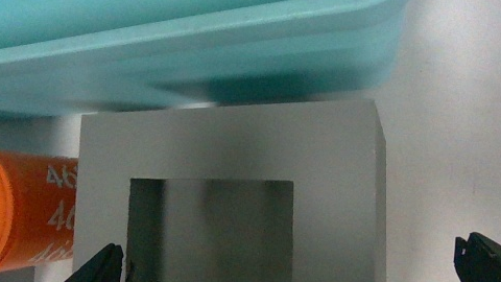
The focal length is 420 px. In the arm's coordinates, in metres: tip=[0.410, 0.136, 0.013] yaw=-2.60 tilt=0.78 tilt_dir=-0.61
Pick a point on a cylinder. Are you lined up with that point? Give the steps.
Cylinder: pixel (0, 207)
Spot straight below the gripper: (279, 246)
Offset right in the image ≈ -0.101 m
Offset up in the image ≈ 0.011 m
Image right, in the arm's axes = (cos(yaw), sin(yaw)) = (cos(-2.60), sin(-2.60)) = (-0.857, -0.516)
Image up, in the arm's axes = (-sin(yaw), cos(yaw)) = (0.516, -0.857)
Move = offset right × image right + offset up × image up = -0.101 × (-0.857, -0.516) + 0.011 × (0.516, -0.857) = (0.092, 0.043) m
Goal = tip + move = (0.410, 0.136) + (0.092, 0.043) = (0.502, 0.179) m
Length of the move = √(0.092² + 0.043²) = 0.102 m
Lined up (within 0.02 m)? 0.102 ≥ 0.02, so no
